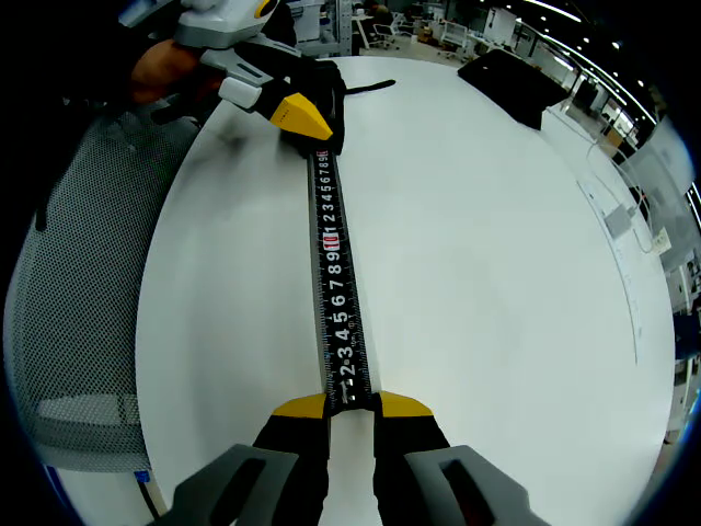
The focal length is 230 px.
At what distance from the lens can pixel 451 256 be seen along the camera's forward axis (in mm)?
157

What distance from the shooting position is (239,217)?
0.559 feet

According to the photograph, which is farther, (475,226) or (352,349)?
(475,226)

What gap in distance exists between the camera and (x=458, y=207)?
0.568ft

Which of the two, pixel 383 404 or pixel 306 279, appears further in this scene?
pixel 306 279

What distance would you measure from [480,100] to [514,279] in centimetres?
33.7

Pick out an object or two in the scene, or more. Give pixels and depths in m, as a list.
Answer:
- blade [332,285]: 0.130 m
- case [319,101]: 0.157 m

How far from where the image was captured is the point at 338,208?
152 millimetres

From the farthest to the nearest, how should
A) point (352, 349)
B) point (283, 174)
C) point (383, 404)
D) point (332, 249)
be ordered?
1. point (283, 174)
2. point (332, 249)
3. point (352, 349)
4. point (383, 404)

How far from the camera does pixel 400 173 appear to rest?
18.5cm

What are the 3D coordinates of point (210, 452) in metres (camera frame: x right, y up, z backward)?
(-0.100, -0.123, -0.106)

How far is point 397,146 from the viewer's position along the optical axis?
0.200 meters

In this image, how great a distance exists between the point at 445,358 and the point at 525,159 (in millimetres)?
272

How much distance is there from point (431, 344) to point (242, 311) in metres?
0.125

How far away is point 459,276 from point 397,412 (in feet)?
0.349

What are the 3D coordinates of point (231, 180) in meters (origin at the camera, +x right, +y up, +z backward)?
(-0.116, 0.094, -0.187)

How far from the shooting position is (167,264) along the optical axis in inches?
6.16

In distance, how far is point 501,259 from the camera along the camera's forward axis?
15.7cm
